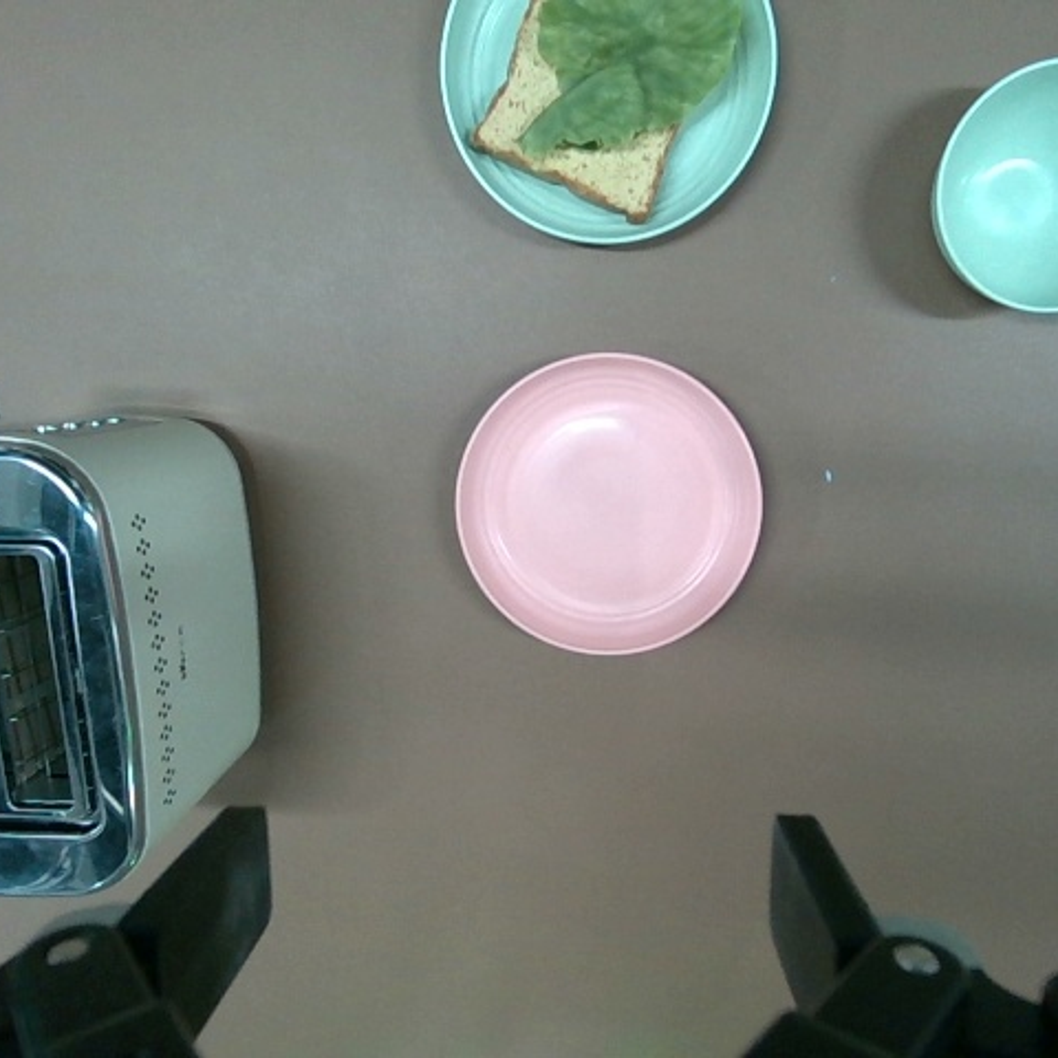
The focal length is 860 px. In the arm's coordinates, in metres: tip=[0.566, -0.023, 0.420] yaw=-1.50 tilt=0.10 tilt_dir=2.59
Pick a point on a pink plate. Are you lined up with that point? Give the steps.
Pink plate: pixel (609, 505)
Going straight down, the gripper lands at: (596, 526)
Offset right in the picture ≈ 0.009 m
Offset up in the picture ≈ 0.014 m
Picture right, in the arm's axes = (cos(yaw), sin(yaw)) = (cos(-1.50), sin(-1.50)) = (0.071, -0.997)
Picture up, in the arm's axes = (-sin(yaw), cos(yaw)) = (0.997, 0.071)
Move = offset right × picture right + offset up × picture up = 0.009 × (0.071, -0.997) + 0.014 × (0.997, 0.071) = (0.015, -0.008) m
Target = tip + move = (0.566, -0.023) + (0.015, -0.008) = (0.581, -0.031) m
Distance to move = √(0.015² + (-0.008)²) = 0.017 m
Lined up (within 0.02 m)? 0.017 < 0.02, so yes
